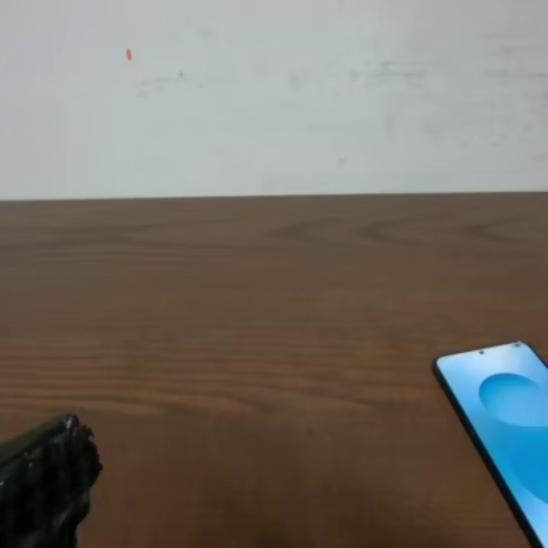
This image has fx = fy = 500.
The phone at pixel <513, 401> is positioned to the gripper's right.
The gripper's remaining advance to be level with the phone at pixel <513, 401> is 174mm.
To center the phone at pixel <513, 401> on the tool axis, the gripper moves 114mm right and 137mm down.
